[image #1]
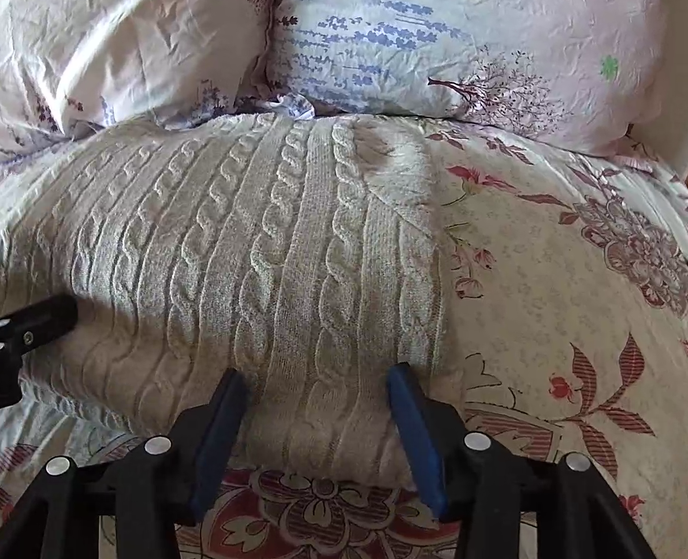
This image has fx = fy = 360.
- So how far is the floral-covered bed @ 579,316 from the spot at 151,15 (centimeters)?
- 38.1 cm
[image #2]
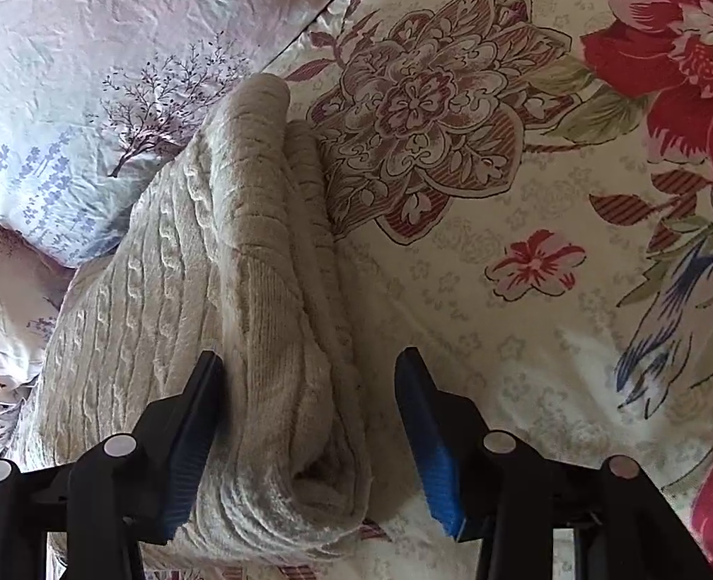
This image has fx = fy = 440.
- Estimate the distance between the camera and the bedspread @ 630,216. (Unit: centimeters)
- 10.7 cm
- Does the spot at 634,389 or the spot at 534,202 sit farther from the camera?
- the spot at 534,202
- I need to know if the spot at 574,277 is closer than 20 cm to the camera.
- yep
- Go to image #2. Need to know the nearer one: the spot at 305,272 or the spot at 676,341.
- the spot at 676,341
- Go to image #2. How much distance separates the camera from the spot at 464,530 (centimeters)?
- 7.1 cm
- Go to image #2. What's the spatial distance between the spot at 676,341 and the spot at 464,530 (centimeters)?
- 6.9 cm
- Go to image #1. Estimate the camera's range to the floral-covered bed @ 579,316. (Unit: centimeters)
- 17.2 cm
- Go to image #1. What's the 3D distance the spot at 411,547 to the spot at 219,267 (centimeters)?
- 12.6 cm
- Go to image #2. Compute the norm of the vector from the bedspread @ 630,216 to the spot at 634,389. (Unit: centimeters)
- 4.9 cm
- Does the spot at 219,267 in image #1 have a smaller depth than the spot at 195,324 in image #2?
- yep
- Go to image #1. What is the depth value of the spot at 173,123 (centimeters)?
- 28.1 cm
